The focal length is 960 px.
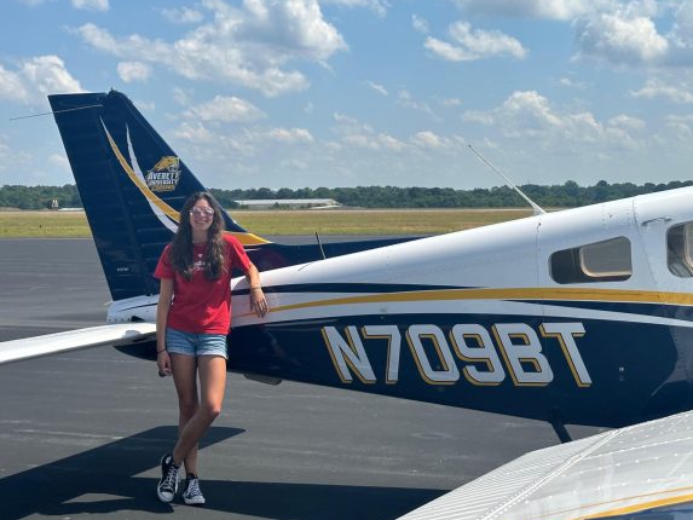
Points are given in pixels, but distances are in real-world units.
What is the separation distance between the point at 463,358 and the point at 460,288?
16.8 inches

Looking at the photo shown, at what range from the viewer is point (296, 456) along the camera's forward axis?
7.29 meters

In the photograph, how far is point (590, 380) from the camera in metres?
5.61

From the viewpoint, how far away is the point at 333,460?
7.14 m

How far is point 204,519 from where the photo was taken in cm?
588

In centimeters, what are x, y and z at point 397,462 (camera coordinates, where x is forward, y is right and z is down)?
(702, 37, 148)

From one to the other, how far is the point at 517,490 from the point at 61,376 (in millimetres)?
8277

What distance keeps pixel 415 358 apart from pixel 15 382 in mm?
6198

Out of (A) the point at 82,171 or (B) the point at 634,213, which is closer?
(B) the point at 634,213

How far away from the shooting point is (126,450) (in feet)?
24.8

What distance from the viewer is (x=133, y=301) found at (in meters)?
7.42

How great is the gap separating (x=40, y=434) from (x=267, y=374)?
269cm

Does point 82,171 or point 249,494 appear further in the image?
point 82,171

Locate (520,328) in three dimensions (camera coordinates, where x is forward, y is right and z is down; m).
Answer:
(5.70, 1.03, 0.40)

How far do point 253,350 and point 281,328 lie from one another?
27cm

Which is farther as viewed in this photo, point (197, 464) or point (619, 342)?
point (197, 464)

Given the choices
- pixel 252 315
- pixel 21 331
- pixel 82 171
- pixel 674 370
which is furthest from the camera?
pixel 21 331

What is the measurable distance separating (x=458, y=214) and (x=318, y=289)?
72398 millimetres

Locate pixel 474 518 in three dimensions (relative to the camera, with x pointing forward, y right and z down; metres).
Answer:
(3.27, 0.43, 0.88)

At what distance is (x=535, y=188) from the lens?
11183 millimetres

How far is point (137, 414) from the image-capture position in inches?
348

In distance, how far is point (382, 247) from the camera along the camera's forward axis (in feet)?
21.8

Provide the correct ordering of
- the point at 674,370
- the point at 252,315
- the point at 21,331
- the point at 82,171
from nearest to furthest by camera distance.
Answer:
the point at 674,370
the point at 252,315
the point at 82,171
the point at 21,331
